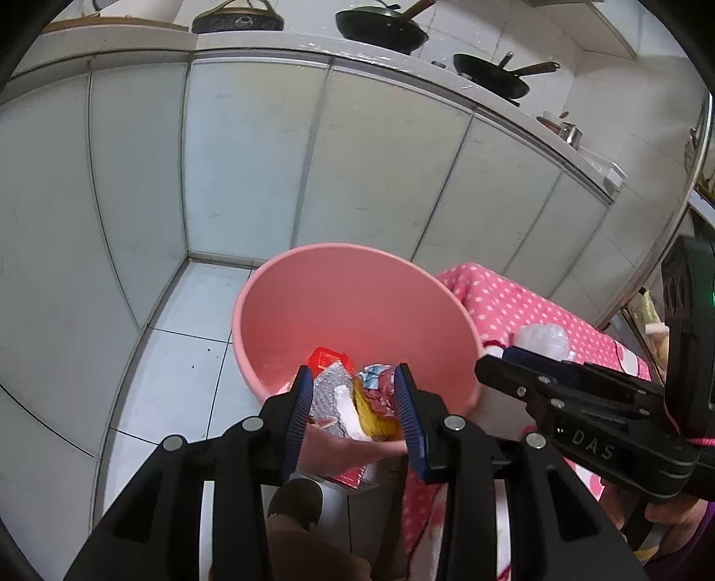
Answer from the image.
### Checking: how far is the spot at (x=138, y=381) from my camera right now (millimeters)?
about 534 mm

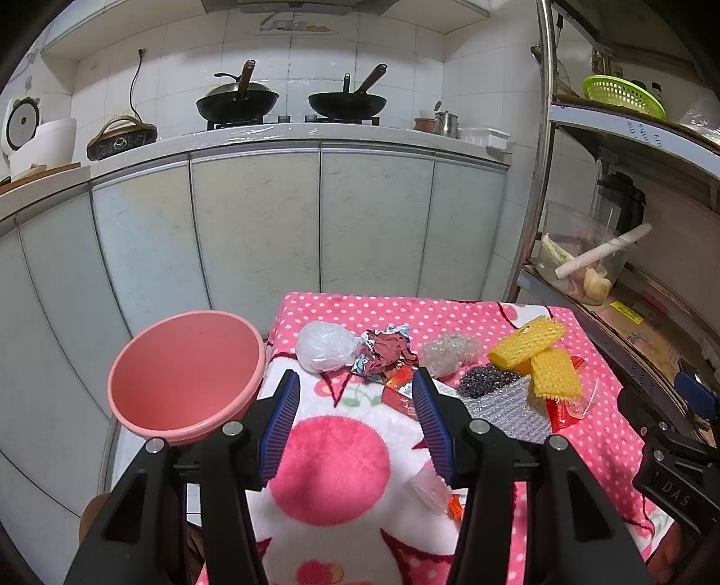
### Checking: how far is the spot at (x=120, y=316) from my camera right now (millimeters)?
about 737 mm

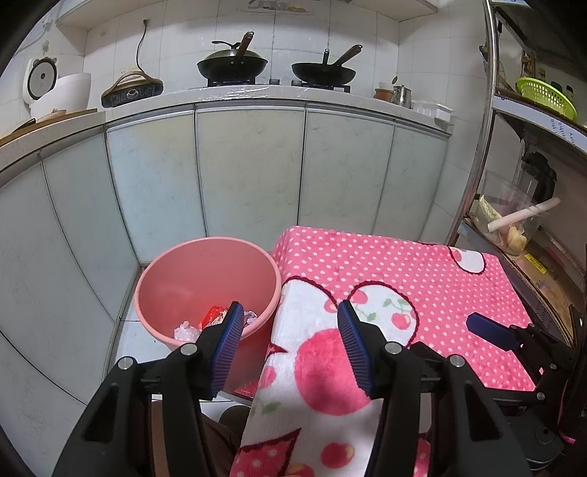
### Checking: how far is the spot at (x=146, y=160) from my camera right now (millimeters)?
about 670 mm

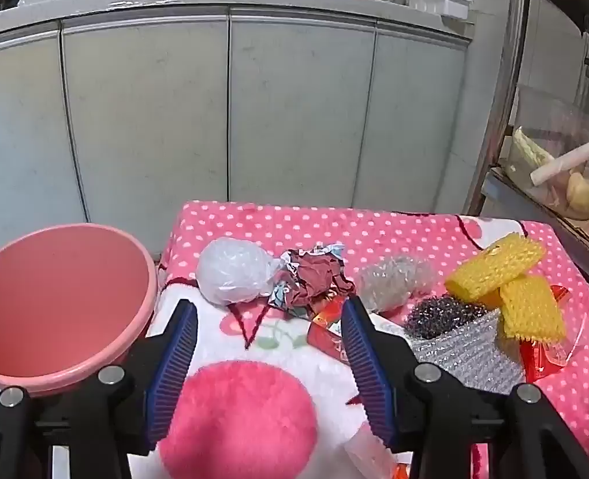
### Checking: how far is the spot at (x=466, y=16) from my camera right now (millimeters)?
about 816 mm

